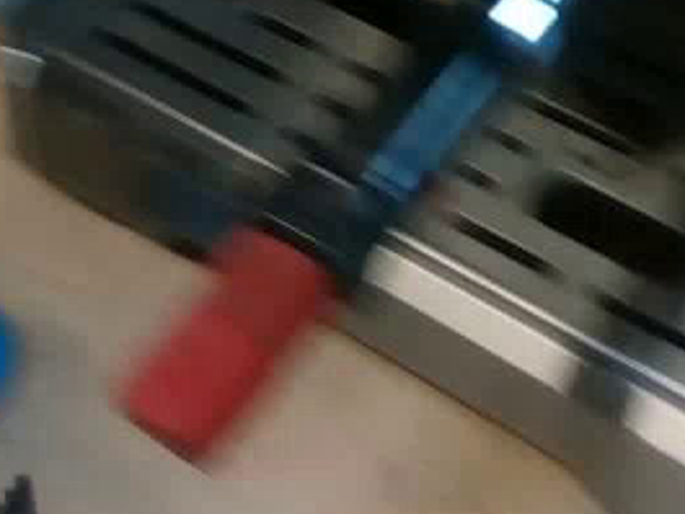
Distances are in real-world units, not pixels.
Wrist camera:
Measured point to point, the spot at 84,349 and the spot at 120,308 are 1.8 centimeters apart.
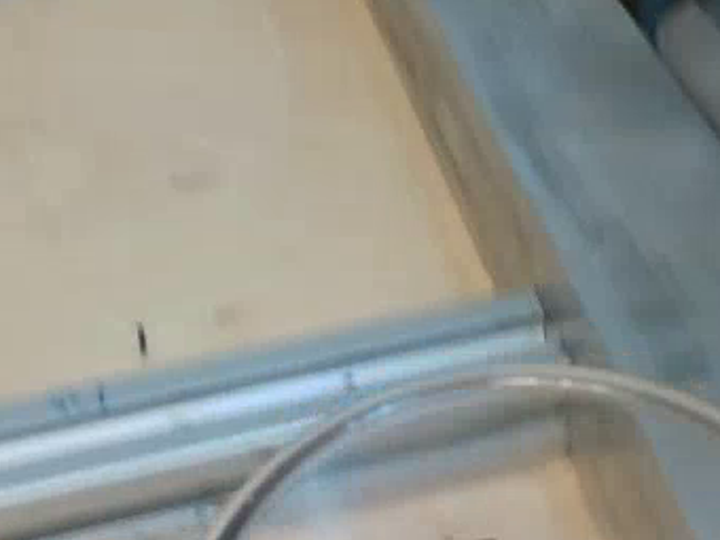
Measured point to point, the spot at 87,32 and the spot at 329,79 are 8.9 centimeters apart.
